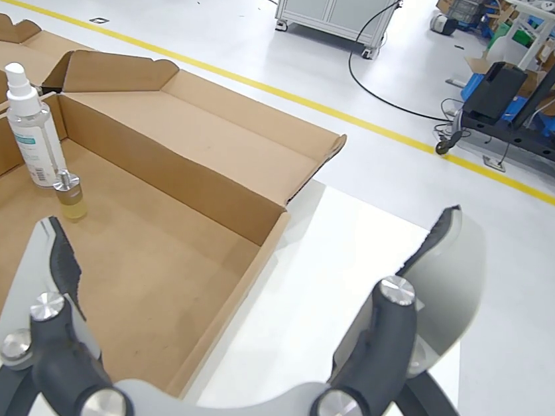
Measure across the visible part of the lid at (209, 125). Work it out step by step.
Real size ≈ 35.4 cm
Endpoints: (67, 65), (315, 171)
Apparent size = √((315 - 67)² + (171 - 65)²) = 270 px
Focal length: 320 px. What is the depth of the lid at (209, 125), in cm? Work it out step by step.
Distance = focal length · real size / apparent size = 320 · 35.4 / 270 = 42.0 cm
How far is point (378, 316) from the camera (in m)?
0.078
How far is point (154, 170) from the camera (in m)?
0.377
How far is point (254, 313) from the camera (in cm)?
31.8
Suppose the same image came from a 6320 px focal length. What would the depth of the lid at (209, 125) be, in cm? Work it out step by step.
Distance = focal length · real size / apparent size = 6320 · 35.4 / 270 = 828.6 cm
